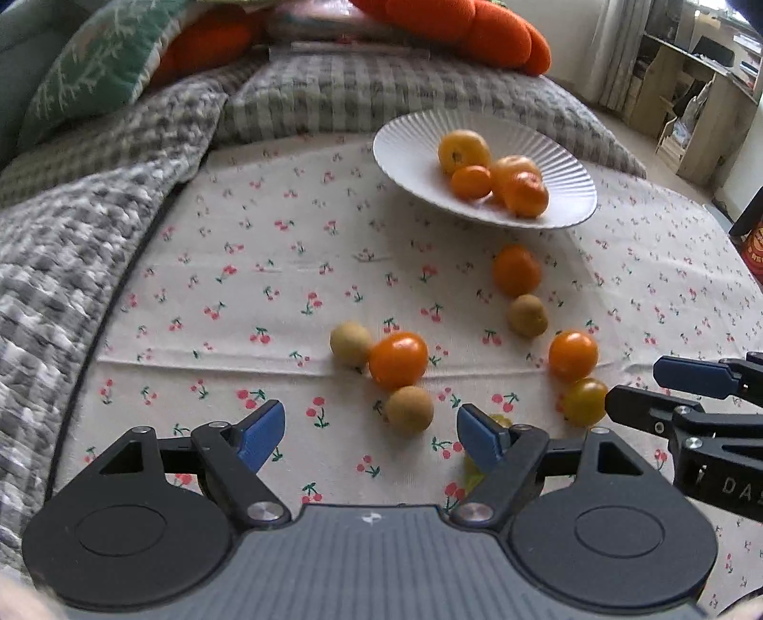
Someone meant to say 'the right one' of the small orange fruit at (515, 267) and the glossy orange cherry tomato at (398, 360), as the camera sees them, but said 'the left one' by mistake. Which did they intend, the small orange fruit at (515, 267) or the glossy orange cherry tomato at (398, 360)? the small orange fruit
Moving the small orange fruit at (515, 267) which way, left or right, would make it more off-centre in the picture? right
